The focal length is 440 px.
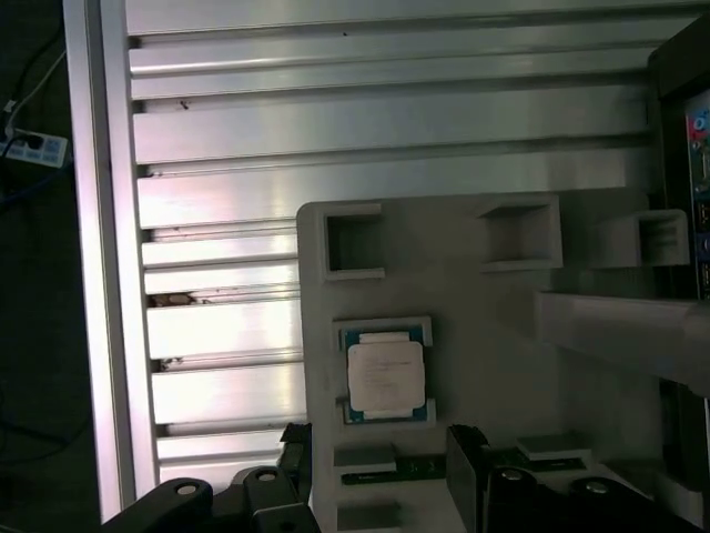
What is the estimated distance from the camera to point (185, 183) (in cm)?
26.6

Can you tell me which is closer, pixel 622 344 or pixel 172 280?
pixel 622 344

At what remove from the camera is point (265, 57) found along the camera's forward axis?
0.267 m

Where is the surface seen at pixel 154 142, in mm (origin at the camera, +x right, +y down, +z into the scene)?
(-122, -79, 266)

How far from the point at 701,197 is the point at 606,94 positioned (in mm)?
83

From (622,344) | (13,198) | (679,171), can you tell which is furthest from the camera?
(13,198)

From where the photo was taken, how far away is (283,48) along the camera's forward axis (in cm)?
26.8

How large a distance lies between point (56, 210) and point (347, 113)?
3.526ft

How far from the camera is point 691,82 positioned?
0.773 feet

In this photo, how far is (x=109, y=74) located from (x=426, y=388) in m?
0.268

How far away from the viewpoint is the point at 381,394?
0.248m

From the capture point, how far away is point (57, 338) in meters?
1.068

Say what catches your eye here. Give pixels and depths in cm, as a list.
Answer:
- grey tray [487,332]: 26.4 cm

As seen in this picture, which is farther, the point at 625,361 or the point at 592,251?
the point at 592,251

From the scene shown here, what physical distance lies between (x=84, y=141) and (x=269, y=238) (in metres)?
0.126

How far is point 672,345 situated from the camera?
0.486ft

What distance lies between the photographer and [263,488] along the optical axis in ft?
0.321

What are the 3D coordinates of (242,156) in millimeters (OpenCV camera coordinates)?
(-69, -71, 267)
